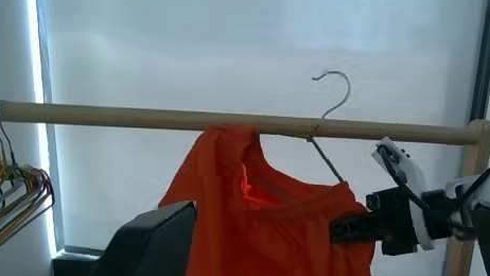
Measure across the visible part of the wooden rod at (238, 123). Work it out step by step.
Actual size ≈ 64.7 cm
Edges: (0, 111), (477, 136)
Size in pixels = sqrt((477 - 0)^2 + (136 - 111)^2) = 478 px
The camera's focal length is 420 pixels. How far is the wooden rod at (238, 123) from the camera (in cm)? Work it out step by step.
Depth = focal length * actual size / size in pixels = 420 * 64.7 / 478 = 56.8 cm
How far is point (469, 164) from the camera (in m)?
0.56
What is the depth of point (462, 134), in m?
0.54
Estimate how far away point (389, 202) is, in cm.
43.2
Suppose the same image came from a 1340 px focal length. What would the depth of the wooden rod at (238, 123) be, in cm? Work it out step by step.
Depth = focal length * actual size / size in pixels = 1340 * 64.7 / 478 = 181.4 cm
